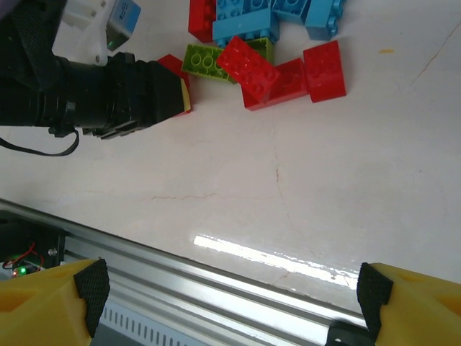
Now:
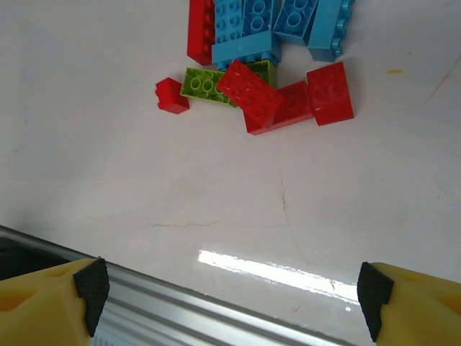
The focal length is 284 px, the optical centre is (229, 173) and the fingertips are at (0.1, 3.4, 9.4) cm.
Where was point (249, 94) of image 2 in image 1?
[247, 69]
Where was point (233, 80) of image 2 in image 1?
[232, 56]
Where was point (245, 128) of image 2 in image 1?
[243, 103]
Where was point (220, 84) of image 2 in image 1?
[220, 60]
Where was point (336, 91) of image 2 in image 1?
[330, 69]
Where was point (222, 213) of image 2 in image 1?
[219, 186]
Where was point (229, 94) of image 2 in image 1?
[228, 69]
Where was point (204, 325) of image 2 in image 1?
[198, 291]
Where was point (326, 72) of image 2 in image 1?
[321, 50]
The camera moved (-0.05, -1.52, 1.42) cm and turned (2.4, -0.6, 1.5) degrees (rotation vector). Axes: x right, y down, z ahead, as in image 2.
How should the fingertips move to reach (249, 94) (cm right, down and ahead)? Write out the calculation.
In image 1: (247, 69)
Lens distortion: small, but the parallax is too slight for a reliable depth
Depth ~ 25.5 cm
Right of the camera = (x - centre x) * depth / focal length = (249 - 229) * 25.5 / 284 = 1.8 cm
Down from the camera = (y - centre y) * depth / focal length = (94 - 173) * 25.5 / 284 = -7.1 cm
From the fingertips = (right, down, depth) - fingertips = (1.8, -7.1, 25.5) - (0.1, 3.4, 9.4) = (1.7, -10.5, 16.1) cm
Is that point where the fingertips would close? no
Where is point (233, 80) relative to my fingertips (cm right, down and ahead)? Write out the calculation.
In image 1: (232, 56)
Lens distortion: small, but the parallax is too slight for a reliable depth
Depth ~ 26.2 cm
Right of the camera = (x - centre x) * depth / focal length = (233 - 229) * 26.2 / 284 = 0.4 cm
Down from the camera = (y - centre y) * depth / focal length = (80 - 173) * 26.2 / 284 = -8.6 cm
From the fingertips = (right, down, depth) - fingertips = (0.4, -8.6, 26.2) - (0.1, 3.4, 9.4) = (0.3, -12.0, 16.8) cm
Is that point where the fingertips would close? no
